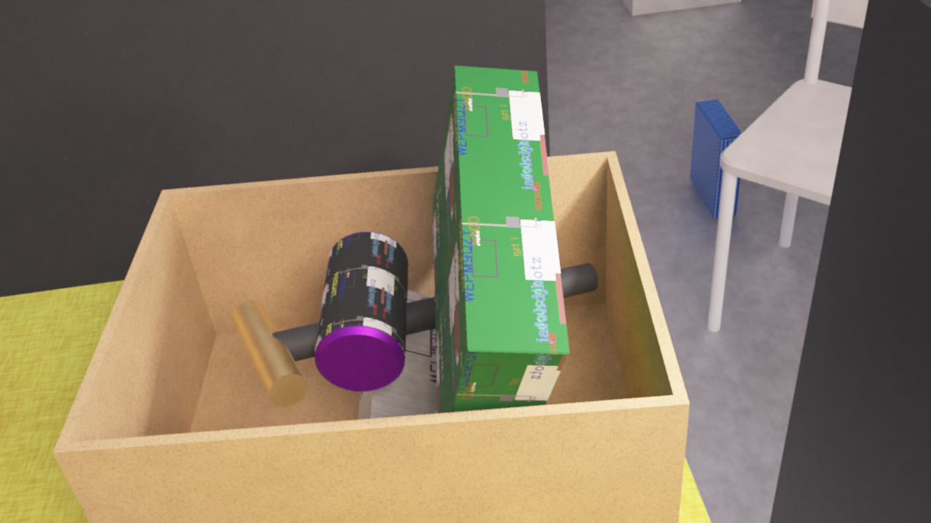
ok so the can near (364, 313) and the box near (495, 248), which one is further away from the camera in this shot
The can is further.
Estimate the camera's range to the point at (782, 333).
It's roughly 212.3cm from the lens.
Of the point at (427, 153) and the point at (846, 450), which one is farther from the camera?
The point at (427, 153), it's more distant.
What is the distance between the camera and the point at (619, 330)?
About 82.3cm from the camera.
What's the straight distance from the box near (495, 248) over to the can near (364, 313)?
Roughly 14.1cm in a straight line.
